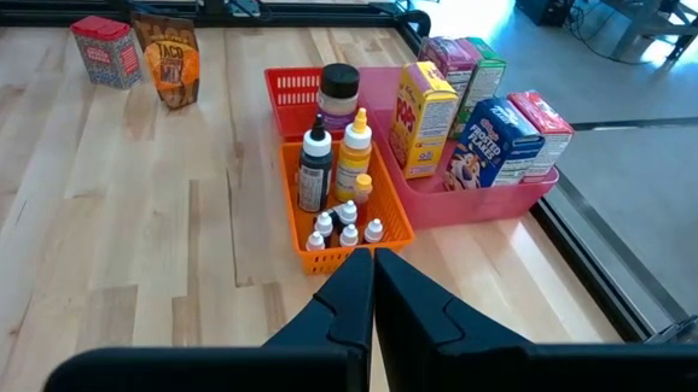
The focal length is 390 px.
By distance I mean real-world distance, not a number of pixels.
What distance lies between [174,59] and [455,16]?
310.0 cm

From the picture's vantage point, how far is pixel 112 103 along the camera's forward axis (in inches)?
21.24

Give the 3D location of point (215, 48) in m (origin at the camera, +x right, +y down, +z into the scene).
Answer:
(-0.230, -0.253, 0.673)

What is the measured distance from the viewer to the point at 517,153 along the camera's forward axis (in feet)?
1.281

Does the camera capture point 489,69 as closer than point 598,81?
Yes

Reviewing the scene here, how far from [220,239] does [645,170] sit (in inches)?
93.16

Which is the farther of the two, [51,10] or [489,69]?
[51,10]

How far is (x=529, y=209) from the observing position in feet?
1.614

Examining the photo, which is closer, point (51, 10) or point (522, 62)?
point (51, 10)

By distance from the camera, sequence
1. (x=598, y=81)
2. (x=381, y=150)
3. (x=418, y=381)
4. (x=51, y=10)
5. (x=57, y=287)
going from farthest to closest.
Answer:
(x=598, y=81), (x=51, y=10), (x=381, y=150), (x=57, y=287), (x=418, y=381)

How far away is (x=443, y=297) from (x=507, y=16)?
12.346 feet

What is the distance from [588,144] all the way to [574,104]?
1.301ft

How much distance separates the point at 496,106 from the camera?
409 mm

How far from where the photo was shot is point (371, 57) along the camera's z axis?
722 millimetres

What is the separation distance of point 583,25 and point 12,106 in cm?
382.9

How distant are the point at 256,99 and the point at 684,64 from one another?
147.99 inches

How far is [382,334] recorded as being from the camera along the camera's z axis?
0.311 ft

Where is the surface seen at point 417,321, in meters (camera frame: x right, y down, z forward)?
(0.012, 0.022, 0.069)

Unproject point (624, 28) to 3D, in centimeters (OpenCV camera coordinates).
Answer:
(221.0, -134.2, 316.3)

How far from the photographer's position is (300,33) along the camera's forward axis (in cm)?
74.9

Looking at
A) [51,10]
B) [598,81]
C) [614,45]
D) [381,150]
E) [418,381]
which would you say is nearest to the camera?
[418,381]

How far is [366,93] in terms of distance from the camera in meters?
0.575

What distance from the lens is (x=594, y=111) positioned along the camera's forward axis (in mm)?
2398
